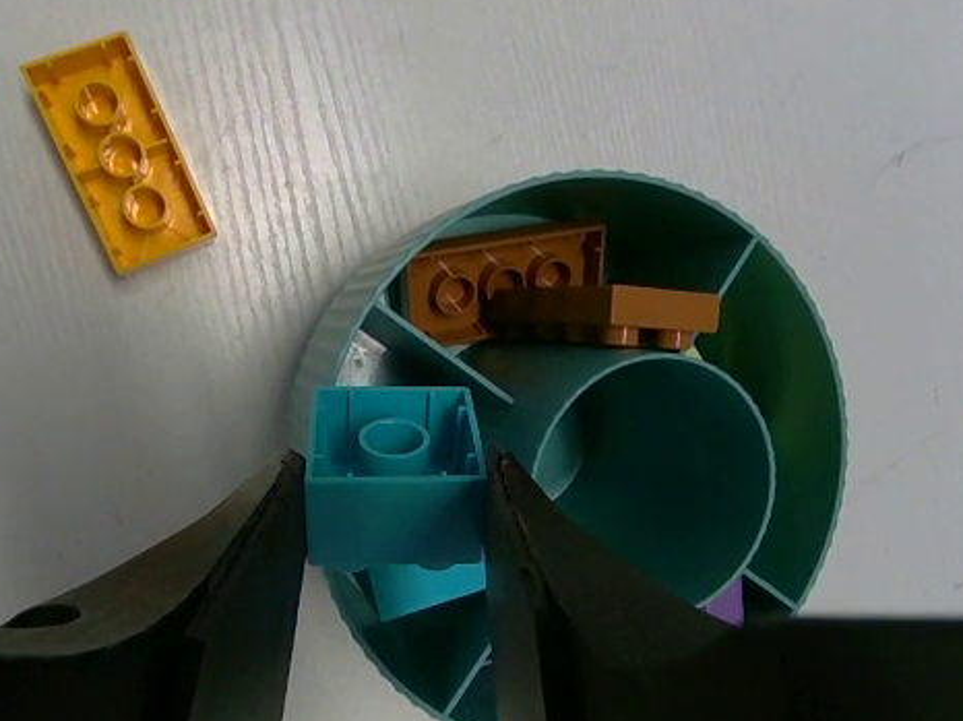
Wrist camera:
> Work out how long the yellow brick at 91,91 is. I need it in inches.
Roughly 2.5 in.
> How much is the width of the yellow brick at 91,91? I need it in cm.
That'd be about 3.2 cm.
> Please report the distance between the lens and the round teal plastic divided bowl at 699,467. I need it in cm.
Estimated at 21.2 cm.
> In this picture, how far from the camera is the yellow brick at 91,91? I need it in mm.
I'd estimate 236 mm.
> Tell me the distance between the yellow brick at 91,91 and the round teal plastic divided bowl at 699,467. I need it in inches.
Straight line: 8.0 in.
